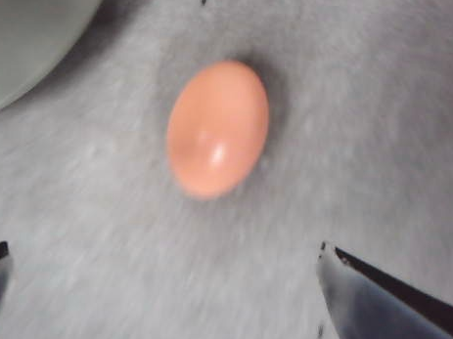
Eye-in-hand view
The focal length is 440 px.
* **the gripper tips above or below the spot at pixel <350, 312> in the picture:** above
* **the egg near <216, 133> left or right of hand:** right
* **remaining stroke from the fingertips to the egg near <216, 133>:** 6.2 centimeters
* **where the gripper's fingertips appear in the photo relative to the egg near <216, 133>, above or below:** below
